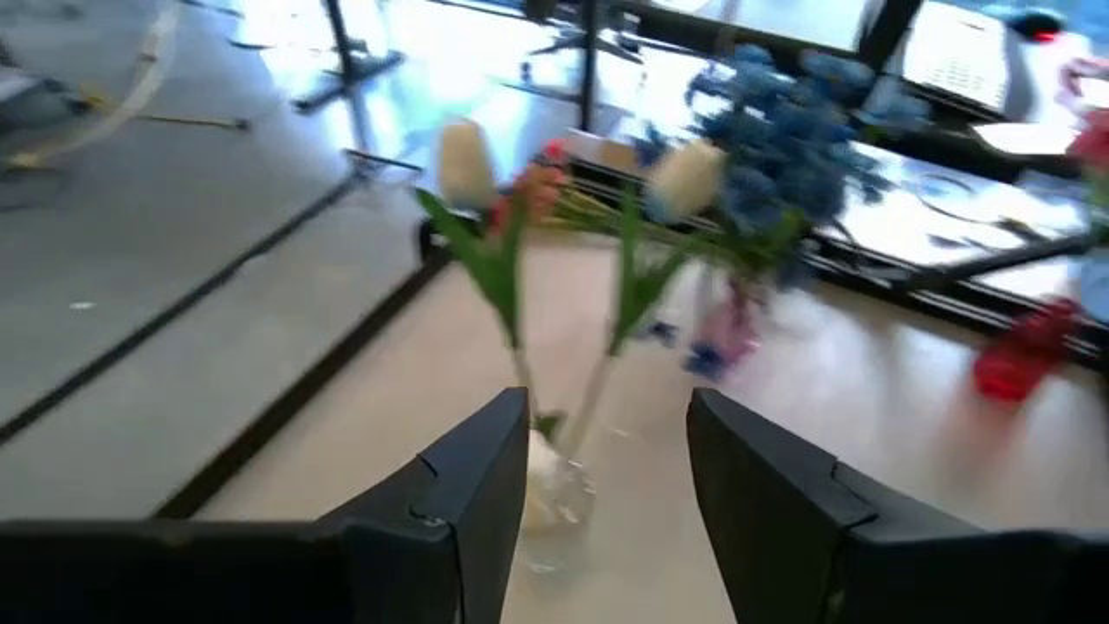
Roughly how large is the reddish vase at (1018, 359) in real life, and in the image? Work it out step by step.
True size ≈ 12.0 cm
Opposite edges: (985, 393), (1074, 304)
Size in the image = √((1074 − 985)² + (393 − 304)²) = 126 px
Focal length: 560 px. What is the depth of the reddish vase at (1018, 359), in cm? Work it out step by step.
Distance from the camera = focal length × true size / size in the image = 560 × 12.0 / 126 = 53.3 cm
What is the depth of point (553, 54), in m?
2.90
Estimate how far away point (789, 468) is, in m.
0.07
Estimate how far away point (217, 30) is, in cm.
314.4
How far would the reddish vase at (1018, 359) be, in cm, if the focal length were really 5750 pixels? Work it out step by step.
Distance from the camera = focal length × true size / size in the image = 5750 × 12.0 / 126 = 547.6 cm
